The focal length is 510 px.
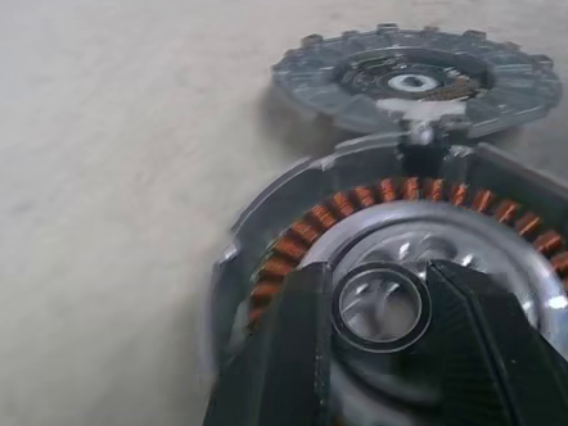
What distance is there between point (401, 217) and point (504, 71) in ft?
0.26

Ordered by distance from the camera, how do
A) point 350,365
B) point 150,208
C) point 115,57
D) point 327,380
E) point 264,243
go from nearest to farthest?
point 327,380 → point 350,365 → point 264,243 → point 150,208 → point 115,57

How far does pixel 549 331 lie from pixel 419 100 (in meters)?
0.07

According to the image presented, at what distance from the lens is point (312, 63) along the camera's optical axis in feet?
0.55

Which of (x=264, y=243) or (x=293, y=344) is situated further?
(x=264, y=243)

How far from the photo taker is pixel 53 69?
8.30 inches

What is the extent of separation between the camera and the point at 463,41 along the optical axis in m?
0.18

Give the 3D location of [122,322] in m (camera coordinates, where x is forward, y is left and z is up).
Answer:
(0.129, 0.040, -0.028)

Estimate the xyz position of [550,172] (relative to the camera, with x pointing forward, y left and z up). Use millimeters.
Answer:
(151, -82, 13)

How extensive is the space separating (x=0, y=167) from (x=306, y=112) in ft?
0.35

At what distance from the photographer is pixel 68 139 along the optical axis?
181 mm

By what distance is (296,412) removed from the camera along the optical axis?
6.0 cm

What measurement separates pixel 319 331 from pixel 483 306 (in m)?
0.03

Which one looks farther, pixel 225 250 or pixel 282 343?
pixel 225 250

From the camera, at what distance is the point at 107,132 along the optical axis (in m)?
0.18

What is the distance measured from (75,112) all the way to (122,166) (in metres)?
0.04

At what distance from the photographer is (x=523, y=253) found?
0.11 m

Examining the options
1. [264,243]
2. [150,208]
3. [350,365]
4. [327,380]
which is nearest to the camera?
[327,380]

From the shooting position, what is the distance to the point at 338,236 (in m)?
0.11

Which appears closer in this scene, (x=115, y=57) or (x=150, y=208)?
(x=150, y=208)

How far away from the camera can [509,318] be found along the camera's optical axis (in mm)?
71

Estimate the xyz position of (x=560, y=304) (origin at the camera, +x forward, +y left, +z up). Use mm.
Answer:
(99, -57, -19)

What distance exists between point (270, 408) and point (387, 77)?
124 mm
